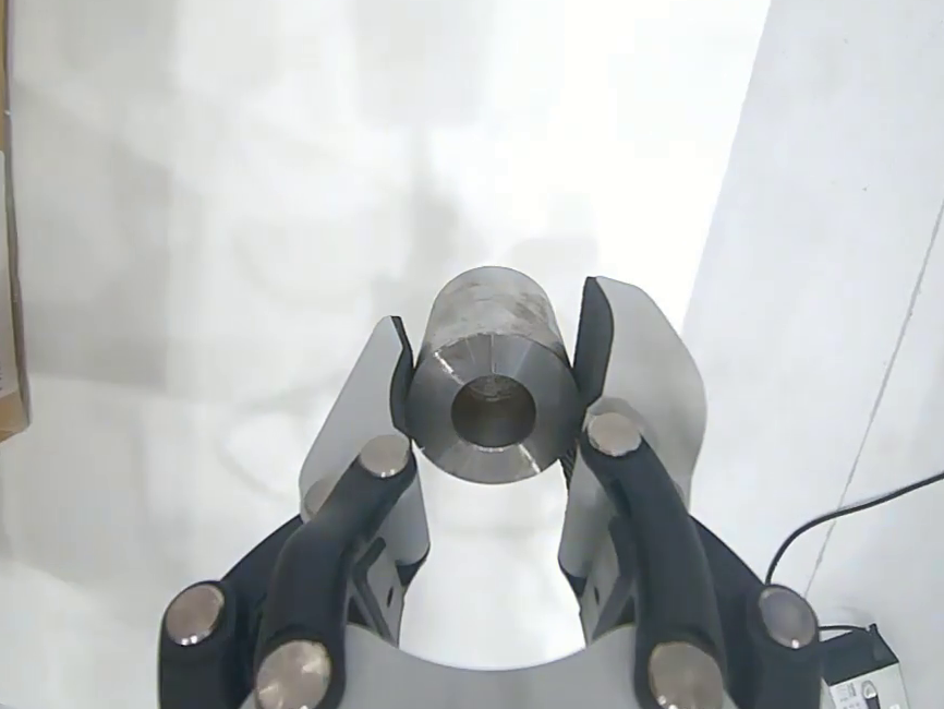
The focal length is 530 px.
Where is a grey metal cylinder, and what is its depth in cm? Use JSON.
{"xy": [491, 372], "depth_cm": 9.8}
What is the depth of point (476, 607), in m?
0.24
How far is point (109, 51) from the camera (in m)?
0.19
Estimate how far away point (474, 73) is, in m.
0.18
